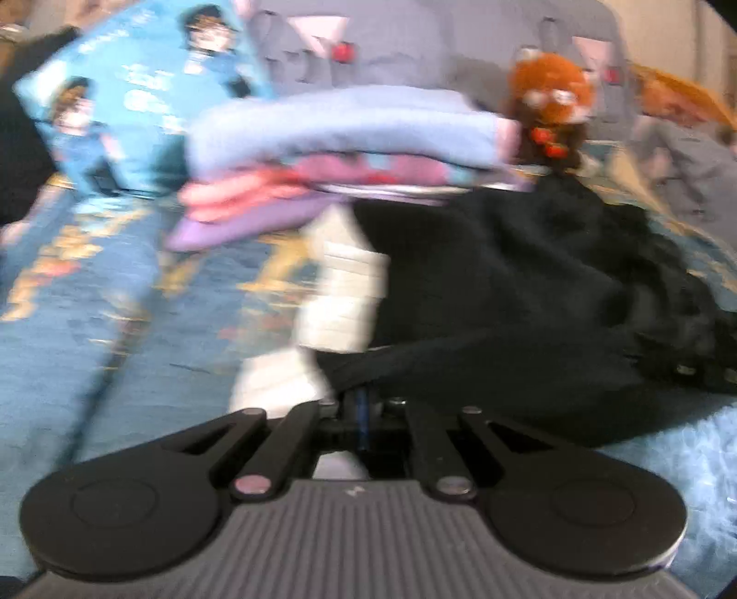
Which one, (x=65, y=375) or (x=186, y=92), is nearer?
(x=65, y=375)

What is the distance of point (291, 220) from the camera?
0.314 m

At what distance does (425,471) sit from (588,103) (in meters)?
0.609

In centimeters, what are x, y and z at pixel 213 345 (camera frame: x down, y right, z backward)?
(3.0, -9.4, -21.4)

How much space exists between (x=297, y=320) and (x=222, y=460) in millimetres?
158

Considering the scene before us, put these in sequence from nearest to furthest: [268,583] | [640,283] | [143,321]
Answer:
[268,583]
[640,283]
[143,321]

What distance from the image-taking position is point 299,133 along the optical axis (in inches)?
10.89

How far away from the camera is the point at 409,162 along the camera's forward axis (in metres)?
0.295

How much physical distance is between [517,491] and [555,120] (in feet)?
1.866

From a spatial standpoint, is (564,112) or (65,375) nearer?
(65,375)

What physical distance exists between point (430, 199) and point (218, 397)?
0.239 meters

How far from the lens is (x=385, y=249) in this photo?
25.0cm

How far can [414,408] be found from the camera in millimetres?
98

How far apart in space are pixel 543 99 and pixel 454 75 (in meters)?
0.194

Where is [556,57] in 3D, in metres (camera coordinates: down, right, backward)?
(-0.391, 0.325, -0.369)

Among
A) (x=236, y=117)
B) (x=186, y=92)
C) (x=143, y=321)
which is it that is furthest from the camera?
(x=186, y=92)

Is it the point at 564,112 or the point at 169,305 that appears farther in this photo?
the point at 564,112

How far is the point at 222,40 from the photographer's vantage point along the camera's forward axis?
40.4 cm

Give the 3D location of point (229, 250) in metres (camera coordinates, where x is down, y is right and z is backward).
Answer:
(-0.048, -0.118, -0.308)

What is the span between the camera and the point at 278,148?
28.4 cm

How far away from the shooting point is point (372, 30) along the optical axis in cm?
48.8

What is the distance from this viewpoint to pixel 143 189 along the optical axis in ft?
1.382

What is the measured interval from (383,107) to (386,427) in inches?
11.74
